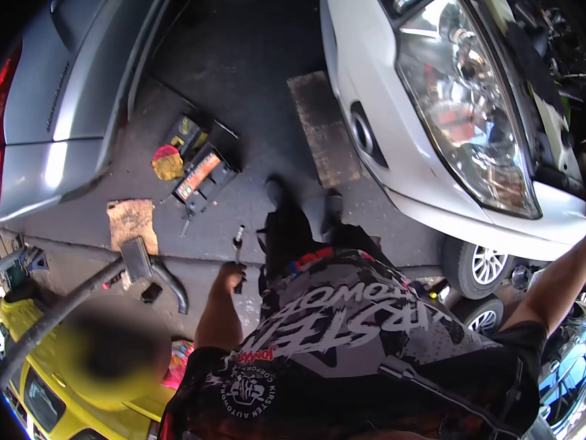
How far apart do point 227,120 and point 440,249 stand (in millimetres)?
1787

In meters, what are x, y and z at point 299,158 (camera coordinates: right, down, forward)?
(0.032, -0.358, 1.280)

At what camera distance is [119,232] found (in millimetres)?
1336

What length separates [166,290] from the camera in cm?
145.2

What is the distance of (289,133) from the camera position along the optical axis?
1250 mm

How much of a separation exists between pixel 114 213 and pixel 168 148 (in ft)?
2.714

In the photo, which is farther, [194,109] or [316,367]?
[194,109]

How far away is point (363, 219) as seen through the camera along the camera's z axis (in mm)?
1352

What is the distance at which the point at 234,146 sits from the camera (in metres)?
1.253

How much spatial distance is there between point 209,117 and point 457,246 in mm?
1788

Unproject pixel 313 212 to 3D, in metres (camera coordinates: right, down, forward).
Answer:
(0.119, -0.045, 1.312)

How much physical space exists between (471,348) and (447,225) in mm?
434

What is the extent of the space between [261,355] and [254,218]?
1168mm

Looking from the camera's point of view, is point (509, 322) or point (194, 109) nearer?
point (509, 322)

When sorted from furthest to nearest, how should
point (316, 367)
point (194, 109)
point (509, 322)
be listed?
point (194, 109) → point (509, 322) → point (316, 367)

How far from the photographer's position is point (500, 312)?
4.521 ft

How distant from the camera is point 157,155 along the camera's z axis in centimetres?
108.6

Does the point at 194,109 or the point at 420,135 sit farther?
the point at 194,109

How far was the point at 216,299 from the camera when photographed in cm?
50.1

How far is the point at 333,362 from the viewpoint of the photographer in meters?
0.177

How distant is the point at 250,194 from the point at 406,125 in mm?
1051

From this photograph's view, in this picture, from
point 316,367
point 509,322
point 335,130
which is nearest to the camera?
point 316,367

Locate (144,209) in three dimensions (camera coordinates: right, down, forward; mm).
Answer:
(-1030, -82, 1317)
